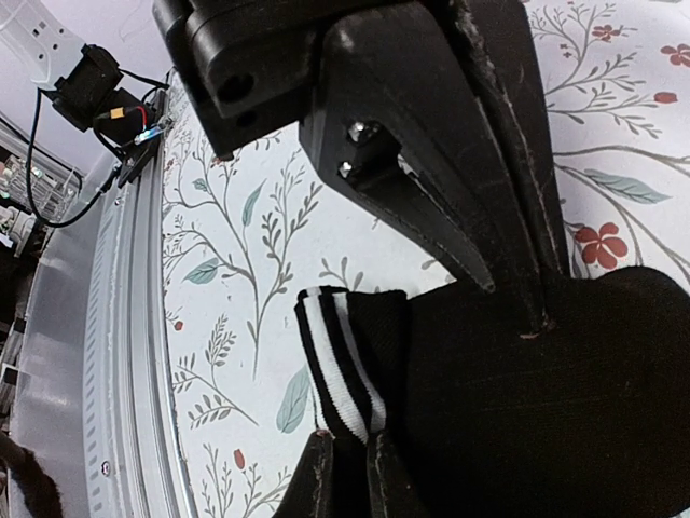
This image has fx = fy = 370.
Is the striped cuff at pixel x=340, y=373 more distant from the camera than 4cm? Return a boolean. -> True
